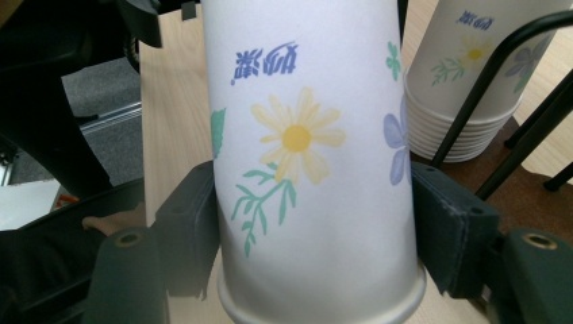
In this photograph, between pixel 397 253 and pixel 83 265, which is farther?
pixel 83 265

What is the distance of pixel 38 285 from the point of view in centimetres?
25.0

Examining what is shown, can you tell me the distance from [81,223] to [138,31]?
0.407 meters

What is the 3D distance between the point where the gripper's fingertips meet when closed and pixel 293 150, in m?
0.058

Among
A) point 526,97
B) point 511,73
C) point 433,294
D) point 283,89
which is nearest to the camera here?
point 283,89

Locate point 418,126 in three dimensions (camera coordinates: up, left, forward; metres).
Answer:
(0.024, -0.091, 0.200)

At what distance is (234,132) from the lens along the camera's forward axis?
0.060 meters

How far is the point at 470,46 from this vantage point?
14.8 centimetres

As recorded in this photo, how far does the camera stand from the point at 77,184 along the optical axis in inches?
17.78

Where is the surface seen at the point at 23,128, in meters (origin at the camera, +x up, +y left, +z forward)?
(0.039, 0.315, 0.350)

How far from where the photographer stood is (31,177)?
46.02 inches

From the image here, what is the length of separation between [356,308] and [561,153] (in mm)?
256

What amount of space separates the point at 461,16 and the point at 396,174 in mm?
129

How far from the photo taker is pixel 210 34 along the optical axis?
2.53 inches

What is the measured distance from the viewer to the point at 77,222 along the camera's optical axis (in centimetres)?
41.0

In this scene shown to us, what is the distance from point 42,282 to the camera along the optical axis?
254 mm

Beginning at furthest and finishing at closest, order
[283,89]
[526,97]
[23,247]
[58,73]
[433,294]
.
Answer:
[58,73] > [23,247] > [526,97] > [433,294] > [283,89]

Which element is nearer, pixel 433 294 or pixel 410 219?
pixel 410 219

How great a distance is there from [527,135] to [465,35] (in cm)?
5.8

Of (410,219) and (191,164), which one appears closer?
(410,219)

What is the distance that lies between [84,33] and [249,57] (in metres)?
0.364

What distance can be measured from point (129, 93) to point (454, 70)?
146.1cm

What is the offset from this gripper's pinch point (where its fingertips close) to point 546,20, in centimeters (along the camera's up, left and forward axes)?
(6.2, -9.4, 0.3)

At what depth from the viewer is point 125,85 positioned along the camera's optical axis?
1383 mm

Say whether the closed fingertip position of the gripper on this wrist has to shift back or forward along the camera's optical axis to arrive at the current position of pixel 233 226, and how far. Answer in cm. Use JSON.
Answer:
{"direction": "back", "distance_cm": 4.9}

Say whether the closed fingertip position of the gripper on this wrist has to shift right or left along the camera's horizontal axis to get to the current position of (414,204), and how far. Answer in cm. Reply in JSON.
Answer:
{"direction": "right", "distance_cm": 2.5}

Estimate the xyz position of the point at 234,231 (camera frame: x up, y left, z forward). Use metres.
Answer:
(-0.015, 0.011, 0.063)
